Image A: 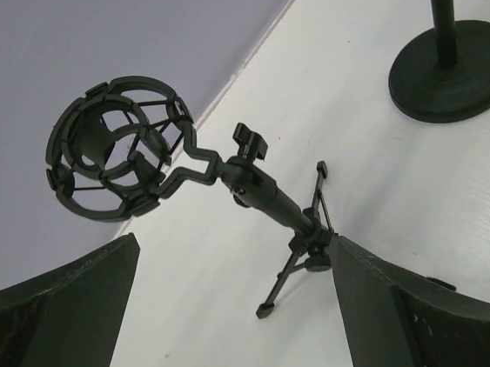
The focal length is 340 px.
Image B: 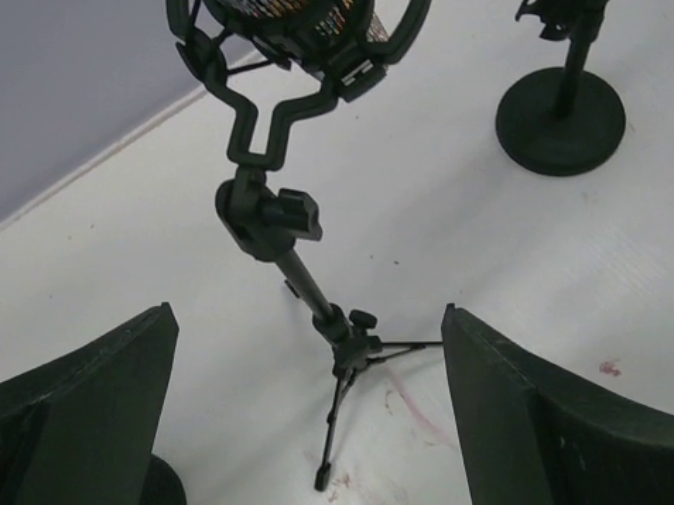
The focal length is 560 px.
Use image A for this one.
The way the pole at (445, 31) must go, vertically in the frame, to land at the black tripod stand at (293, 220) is down.
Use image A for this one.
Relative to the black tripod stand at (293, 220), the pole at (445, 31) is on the right in the image.
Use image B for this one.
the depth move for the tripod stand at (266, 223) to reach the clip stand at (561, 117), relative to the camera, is farther
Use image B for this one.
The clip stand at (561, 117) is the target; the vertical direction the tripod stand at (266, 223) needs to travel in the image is up.
